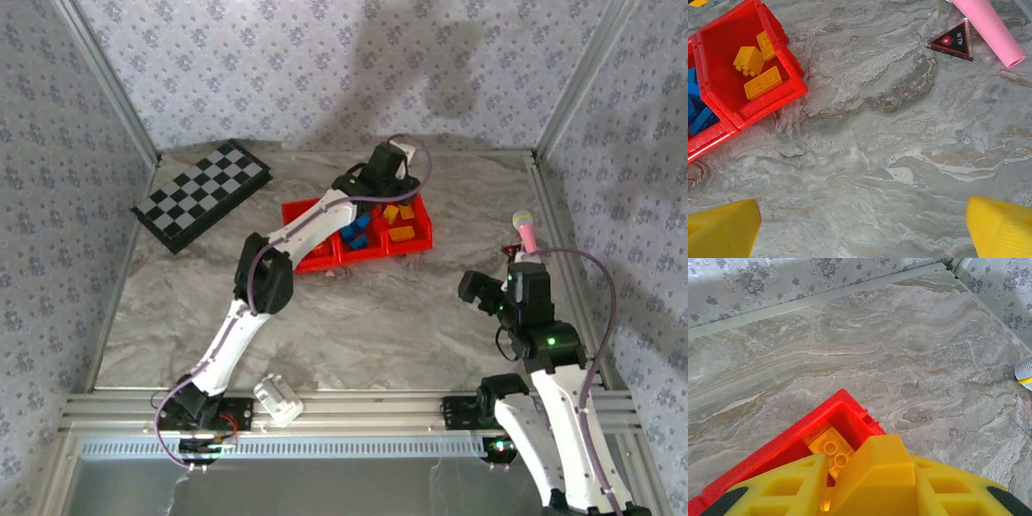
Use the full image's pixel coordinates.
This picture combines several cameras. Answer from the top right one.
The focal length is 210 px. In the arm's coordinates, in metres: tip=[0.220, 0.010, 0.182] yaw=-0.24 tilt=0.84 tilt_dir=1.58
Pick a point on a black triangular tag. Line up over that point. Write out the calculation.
Black triangular tag: at (952, 40)
Spot straight below the gripper: (902, 208)
Gap right in the picture ≈ 0.091 m
Gap up in the picture ≈ 0.218 m
Picture right, in the arm's axes = (cos(yaw), sin(yaw)) = (cos(-0.24), sin(-0.24)) = (0.971, -0.238)
Picture up, in the arm's axes = (-sin(yaw), cos(yaw)) = (0.238, 0.971)
Move = gap right × picture right + gap up × picture up = 0.091 × (0.971, -0.238) + 0.218 × (0.238, 0.971) = (0.140, 0.190) m
Target = tip + move = (0.220, 0.010) + (0.140, 0.190) = (0.360, 0.200) m
Distance to move = √(0.140² + 0.190²) = 0.236 m
Lined up to begin with (within 0.02 m)? 0.236 ≥ 0.02, so no
